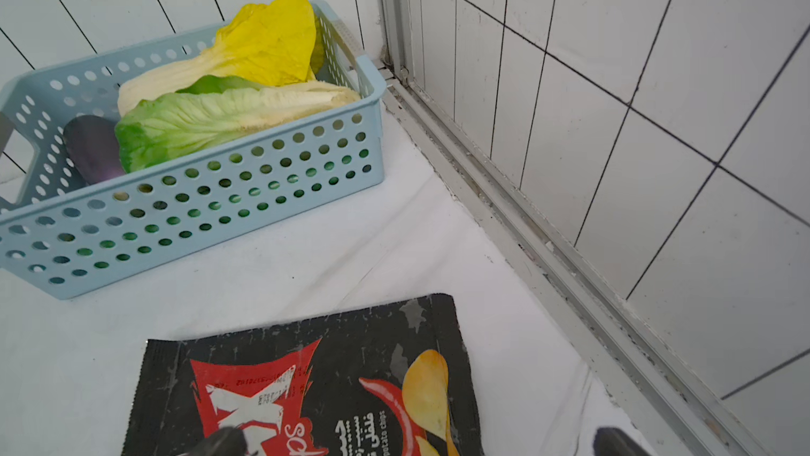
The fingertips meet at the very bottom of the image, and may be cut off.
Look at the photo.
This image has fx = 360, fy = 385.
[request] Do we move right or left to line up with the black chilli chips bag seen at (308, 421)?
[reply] left
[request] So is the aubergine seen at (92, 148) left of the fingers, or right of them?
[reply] left
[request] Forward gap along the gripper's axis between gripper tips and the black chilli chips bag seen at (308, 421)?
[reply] approx. 7.2 centimeters
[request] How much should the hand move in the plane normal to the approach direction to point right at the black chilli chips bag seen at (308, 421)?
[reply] left by 6.2 centimeters and down by 8.2 centimeters
